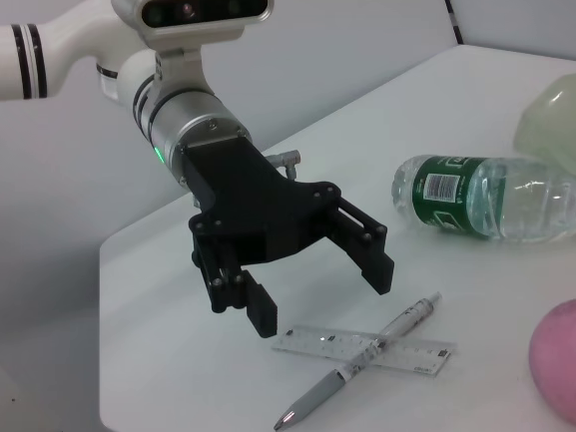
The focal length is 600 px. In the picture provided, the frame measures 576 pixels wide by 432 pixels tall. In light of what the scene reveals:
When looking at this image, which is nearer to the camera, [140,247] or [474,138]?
[474,138]

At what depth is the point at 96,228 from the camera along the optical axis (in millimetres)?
865

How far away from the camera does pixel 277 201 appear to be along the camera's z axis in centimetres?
33.4

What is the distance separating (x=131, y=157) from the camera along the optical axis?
2.834ft

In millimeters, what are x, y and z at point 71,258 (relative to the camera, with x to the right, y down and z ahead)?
(-305, 61, 864)

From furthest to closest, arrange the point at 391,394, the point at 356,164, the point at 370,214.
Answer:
the point at 356,164 > the point at 370,214 > the point at 391,394

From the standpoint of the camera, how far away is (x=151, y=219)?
0.85 meters

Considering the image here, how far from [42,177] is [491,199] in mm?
612

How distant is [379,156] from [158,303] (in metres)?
0.30

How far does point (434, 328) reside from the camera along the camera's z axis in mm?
414

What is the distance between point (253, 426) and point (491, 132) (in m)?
0.39

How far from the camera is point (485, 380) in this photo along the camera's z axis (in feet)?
1.17

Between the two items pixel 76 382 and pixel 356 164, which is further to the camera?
pixel 76 382

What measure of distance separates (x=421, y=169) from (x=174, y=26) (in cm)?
23.2

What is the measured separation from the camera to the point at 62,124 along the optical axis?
81.6 centimetres

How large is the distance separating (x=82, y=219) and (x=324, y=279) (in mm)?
460

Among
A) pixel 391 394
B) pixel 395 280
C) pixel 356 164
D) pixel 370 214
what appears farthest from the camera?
pixel 356 164

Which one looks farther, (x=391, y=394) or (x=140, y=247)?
(x=140, y=247)

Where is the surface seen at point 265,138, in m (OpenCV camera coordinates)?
(-0.035, -0.118, 0.914)

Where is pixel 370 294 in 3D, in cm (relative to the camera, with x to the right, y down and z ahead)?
(6.6, 6.3, 47.8)

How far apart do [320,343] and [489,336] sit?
0.413 ft

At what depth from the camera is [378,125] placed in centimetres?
78.1

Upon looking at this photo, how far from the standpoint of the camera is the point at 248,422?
0.42 meters
